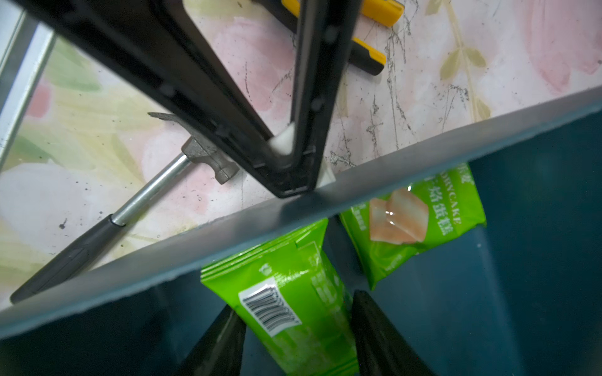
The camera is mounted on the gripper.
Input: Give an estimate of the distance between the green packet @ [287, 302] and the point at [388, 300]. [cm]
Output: 8.5 centimeters
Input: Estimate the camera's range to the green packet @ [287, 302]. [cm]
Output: 7.7 centimeters
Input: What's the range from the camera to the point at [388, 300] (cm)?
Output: 13.1 centimeters
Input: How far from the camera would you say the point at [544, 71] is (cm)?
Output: 20.5 centimeters
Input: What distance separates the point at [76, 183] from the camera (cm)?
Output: 14.9 centimeters
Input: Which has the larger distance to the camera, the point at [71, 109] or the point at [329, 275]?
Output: The point at [71, 109]
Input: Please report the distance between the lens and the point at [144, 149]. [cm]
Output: 15.4 centimeters
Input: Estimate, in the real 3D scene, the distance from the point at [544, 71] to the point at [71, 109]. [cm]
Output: 40.6 centimeters
